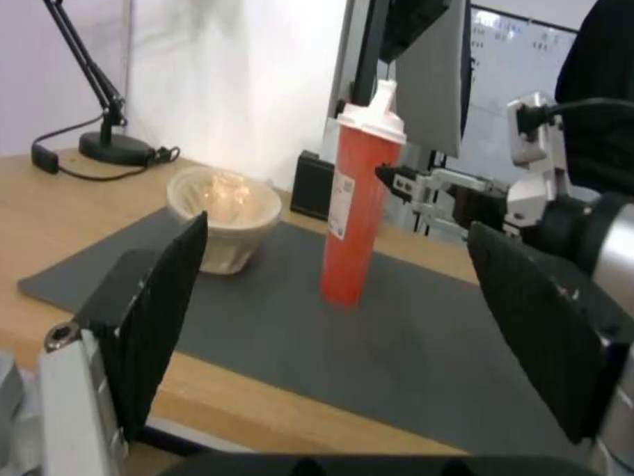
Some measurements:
I'd like the distance from the camera to the cup near (356,212). Answer in a sentence. The camera is 0.405 m from the cup near (356,212).
I'd like the distance from the camera to the surface at (186,252). Tell me briefly. About 0.112 m from the camera.
Depth ordering question: the surface at (560,272) in front of the surface at (286,183) relative to the camera? Write 1 for yes and 0 for no. 1
What's the spatial distance between the cup near (356,212) and the surface at (560,272)? Tell me briefly. Roughly 0.314 m in a straight line.
Need to know the nearer one: the surface at (35,305) or the surface at (237,113). Answer in a sentence. That's the surface at (35,305).
Give me the range from the camera to the surface at (166,90). Answer in a sentence. That's 0.854 m.
